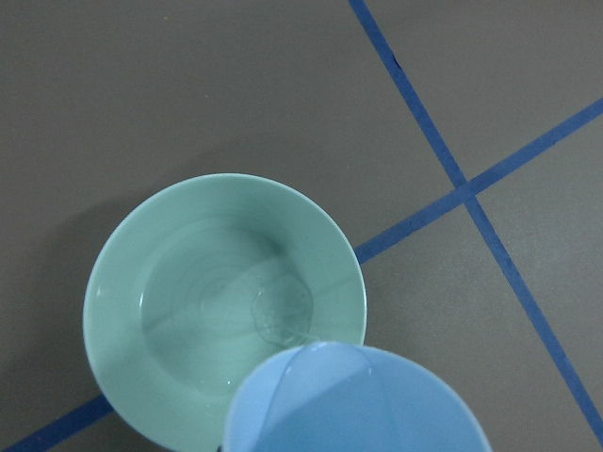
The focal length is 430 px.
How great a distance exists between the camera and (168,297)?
22.0cm

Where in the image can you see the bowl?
(170,273)

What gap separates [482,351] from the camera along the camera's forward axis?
260mm

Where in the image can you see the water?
[280,314]

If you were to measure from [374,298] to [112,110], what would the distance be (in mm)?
177

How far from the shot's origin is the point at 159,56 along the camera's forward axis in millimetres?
242

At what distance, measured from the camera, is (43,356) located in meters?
0.20

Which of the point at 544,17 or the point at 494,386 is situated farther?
the point at 544,17

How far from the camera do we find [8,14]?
227mm

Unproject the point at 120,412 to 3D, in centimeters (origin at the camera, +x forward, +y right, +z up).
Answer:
(17.1, -7.1, -7.4)

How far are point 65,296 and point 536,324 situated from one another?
0.890ft

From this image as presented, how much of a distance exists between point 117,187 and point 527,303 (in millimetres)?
252

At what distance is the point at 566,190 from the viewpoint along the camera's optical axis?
295 millimetres

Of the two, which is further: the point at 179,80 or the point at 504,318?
the point at 504,318

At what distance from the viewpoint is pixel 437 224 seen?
0.876 feet

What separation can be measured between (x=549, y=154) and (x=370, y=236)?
0.15 m

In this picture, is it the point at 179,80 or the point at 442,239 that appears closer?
the point at 179,80

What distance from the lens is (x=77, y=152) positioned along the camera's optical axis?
22.4 centimetres

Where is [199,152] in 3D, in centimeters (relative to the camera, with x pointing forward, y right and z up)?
(23.9, -5.6, 4.0)

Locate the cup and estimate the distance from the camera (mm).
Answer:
(350, 400), 175 mm
